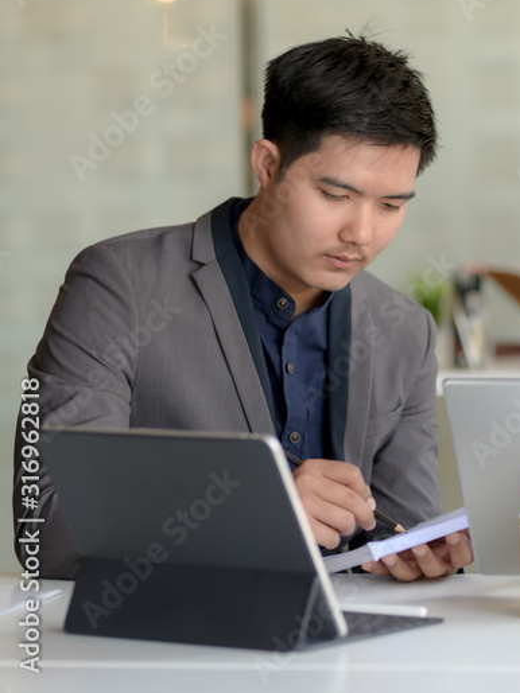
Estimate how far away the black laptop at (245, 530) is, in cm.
287.8
